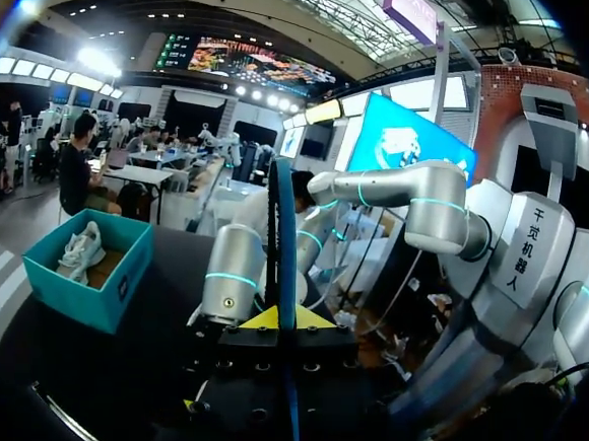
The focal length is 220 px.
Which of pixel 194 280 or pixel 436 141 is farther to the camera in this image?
pixel 436 141

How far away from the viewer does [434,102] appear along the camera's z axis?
4.814ft

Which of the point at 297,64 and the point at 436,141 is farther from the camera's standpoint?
the point at 297,64

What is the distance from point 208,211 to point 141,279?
2.412m

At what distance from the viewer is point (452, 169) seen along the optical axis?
1.048ft

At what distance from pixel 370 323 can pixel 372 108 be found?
186.5 cm

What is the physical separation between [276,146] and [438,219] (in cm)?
641.4

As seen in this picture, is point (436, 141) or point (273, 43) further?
point (273, 43)

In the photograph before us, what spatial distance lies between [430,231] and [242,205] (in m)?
1.173

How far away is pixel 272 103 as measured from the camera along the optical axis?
5.907 metres

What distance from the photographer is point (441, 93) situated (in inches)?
54.99

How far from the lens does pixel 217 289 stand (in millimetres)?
339

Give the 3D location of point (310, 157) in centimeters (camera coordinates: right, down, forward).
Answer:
(44.9, -177.8, 588.9)

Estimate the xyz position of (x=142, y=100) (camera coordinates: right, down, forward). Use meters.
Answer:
(-4.685, -3.763, 4.658)

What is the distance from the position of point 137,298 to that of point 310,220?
56.2 centimetres

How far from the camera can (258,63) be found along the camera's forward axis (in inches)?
196.11

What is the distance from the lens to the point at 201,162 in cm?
340.7

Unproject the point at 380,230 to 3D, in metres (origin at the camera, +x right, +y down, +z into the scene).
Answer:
(1.099, 0.128, 2.600)

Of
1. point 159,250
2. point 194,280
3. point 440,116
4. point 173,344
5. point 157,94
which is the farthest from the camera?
point 157,94

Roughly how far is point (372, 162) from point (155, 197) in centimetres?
204.1

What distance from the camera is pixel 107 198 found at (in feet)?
4.558

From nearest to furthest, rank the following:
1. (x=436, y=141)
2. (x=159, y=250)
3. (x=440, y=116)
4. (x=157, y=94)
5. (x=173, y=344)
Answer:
(x=173, y=344), (x=159, y=250), (x=436, y=141), (x=440, y=116), (x=157, y=94)

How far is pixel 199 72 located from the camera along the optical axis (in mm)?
4951
